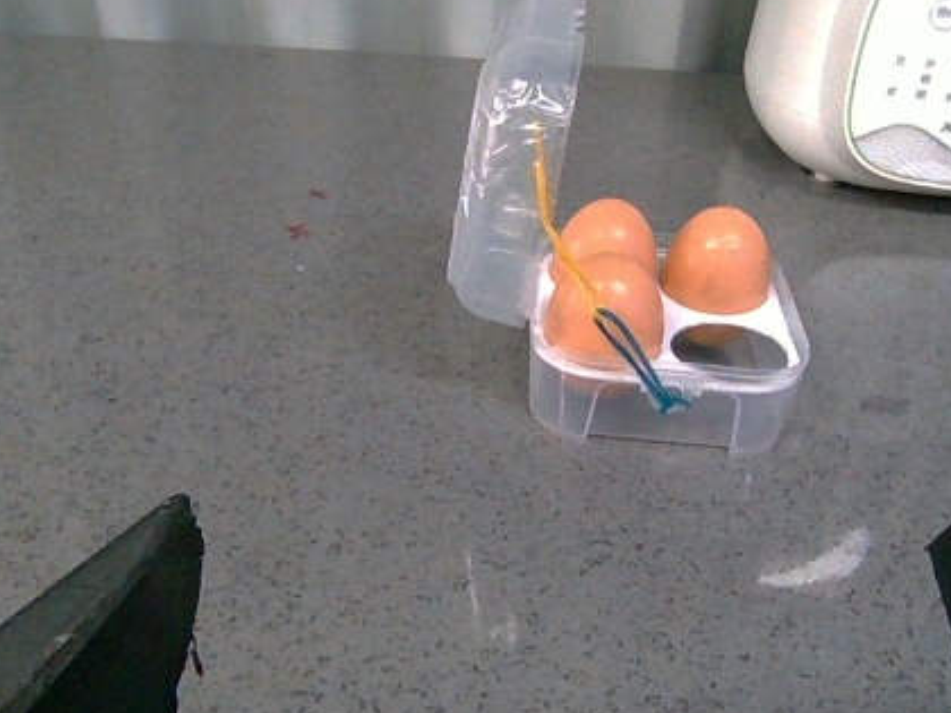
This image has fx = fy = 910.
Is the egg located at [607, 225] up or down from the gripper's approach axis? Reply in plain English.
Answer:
It's down in the gripper's frame.
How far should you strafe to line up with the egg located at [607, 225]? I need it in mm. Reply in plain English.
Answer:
About 37 mm to the right, I think.
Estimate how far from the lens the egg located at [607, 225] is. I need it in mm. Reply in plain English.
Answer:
That's 346 mm.
